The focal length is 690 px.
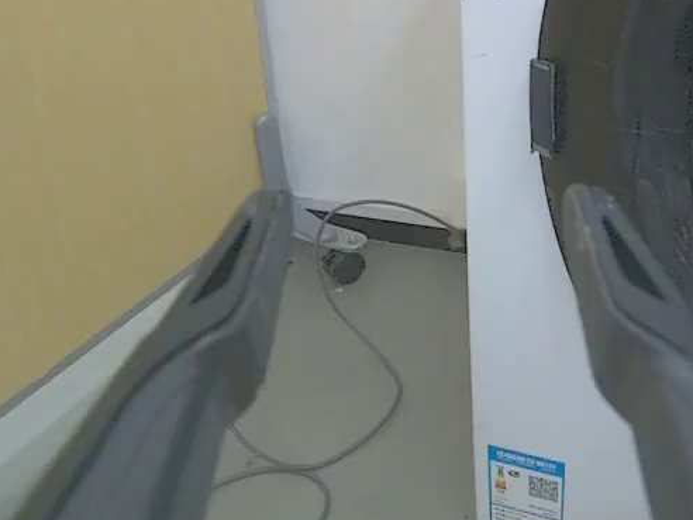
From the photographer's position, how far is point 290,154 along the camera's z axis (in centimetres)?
125.8

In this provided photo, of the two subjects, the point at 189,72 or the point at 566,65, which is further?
the point at 189,72

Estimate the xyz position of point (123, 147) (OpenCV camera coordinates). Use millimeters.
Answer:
(-296, -151, 950)

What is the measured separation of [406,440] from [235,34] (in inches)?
25.63

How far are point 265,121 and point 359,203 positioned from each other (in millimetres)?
218

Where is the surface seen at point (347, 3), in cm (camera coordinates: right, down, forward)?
(-0.3, -40.0, 104.9)

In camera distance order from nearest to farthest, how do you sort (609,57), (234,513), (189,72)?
(609,57)
(234,513)
(189,72)

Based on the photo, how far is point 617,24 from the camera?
1.225 feet

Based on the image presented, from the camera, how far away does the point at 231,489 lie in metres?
0.845

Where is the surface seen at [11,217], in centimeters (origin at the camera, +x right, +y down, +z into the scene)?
(-38.0, -5.1, 84.1)

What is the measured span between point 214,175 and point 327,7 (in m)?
0.320

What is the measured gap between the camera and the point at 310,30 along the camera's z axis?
1103mm

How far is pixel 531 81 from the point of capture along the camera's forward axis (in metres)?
0.405

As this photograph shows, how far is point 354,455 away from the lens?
85.6cm

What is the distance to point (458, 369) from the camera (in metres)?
0.948

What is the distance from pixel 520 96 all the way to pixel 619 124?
7.0 cm

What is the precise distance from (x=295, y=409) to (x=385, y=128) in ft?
1.546

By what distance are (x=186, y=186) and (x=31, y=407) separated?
35.3 cm

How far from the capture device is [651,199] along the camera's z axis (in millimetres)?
424

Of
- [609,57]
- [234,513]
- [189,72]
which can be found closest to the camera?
[609,57]

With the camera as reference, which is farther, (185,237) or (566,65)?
(185,237)

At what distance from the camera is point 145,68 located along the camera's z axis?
94.5 cm

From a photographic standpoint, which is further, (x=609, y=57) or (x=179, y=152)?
(x=179, y=152)
